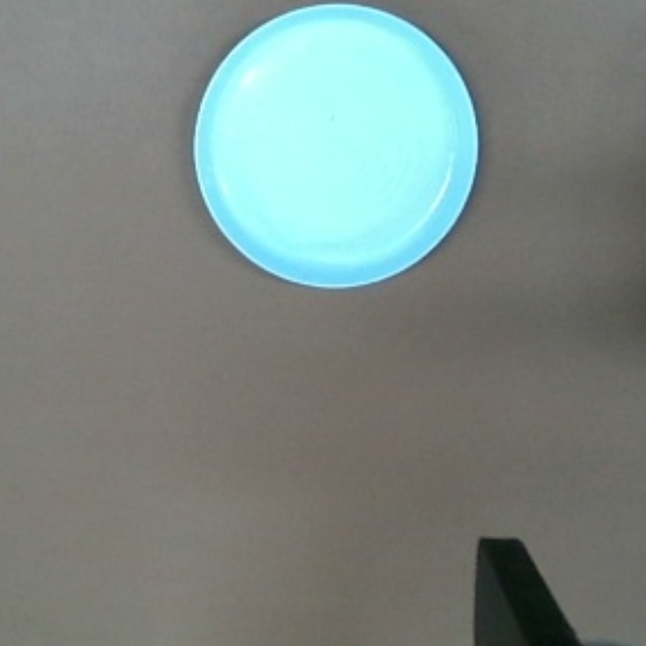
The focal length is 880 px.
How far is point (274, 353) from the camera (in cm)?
62.8
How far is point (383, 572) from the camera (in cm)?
65.6
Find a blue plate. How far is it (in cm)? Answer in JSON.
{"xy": [337, 119], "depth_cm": 58.9}
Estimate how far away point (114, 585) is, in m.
0.67
